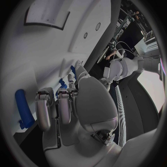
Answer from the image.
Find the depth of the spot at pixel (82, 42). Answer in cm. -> around 9.7 cm
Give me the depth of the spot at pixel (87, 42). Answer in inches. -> around 4.5 in
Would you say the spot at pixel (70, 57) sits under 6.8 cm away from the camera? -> no
